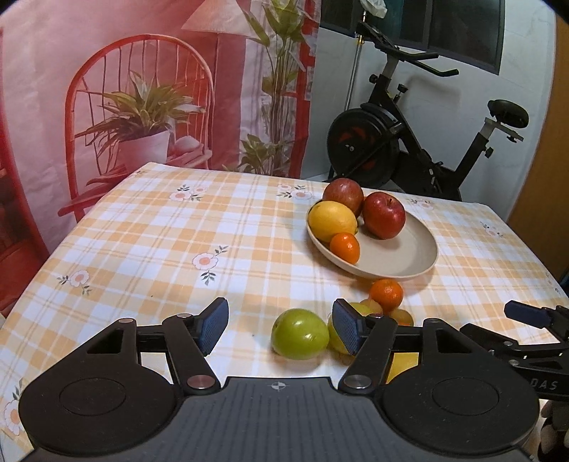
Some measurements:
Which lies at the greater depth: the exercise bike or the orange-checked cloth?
Comparing the orange-checked cloth and the exercise bike, the more distant object is the exercise bike.
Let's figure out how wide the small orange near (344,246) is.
A gripper closing on the small orange near (344,246) needs an opening of about 38 millimetres.
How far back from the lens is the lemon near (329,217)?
From where the picture was taken, the lemon near (329,217) is about 322 millimetres away.
